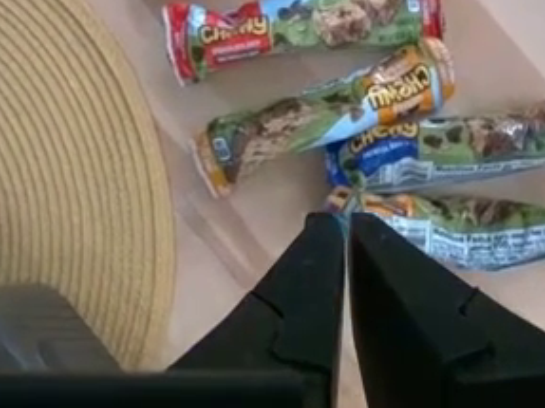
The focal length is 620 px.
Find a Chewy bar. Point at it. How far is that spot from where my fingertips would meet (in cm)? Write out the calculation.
Where the fingertips would meet: pixel (357, 245), depth ≈ 10.9 cm
Chewy bar: pixel (380, 12), depth ≈ 29.6 cm
Ahead = object depth − fingertip depth = 29.6 − 10.9 = 18.7 cm
Right of the fingertips ≈ 2.9 cm
Down from the fingertips ≈ -8.0 cm
Total distance = √(ahead² + right² + down²) = √(18.7² + 2.9² + (-8.0)²) = 20.5 cm
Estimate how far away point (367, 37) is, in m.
0.30
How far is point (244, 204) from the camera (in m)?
0.30
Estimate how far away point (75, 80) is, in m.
0.31
